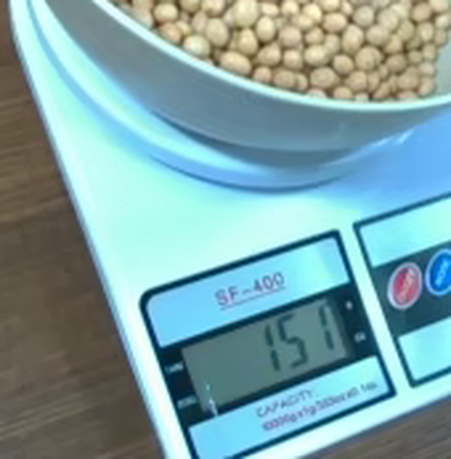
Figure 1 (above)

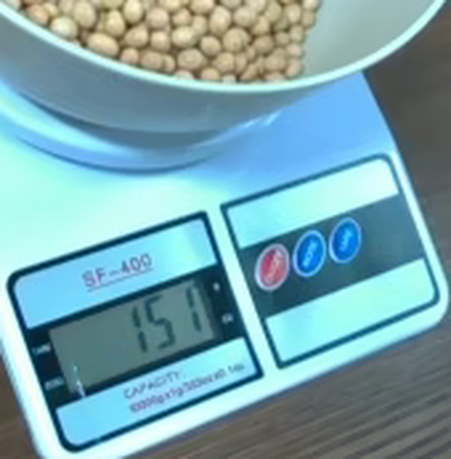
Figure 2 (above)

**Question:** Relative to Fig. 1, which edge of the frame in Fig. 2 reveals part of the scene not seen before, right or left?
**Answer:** right

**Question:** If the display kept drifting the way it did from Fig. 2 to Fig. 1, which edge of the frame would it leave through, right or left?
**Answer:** right

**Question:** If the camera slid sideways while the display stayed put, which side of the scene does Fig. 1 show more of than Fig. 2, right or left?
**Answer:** left

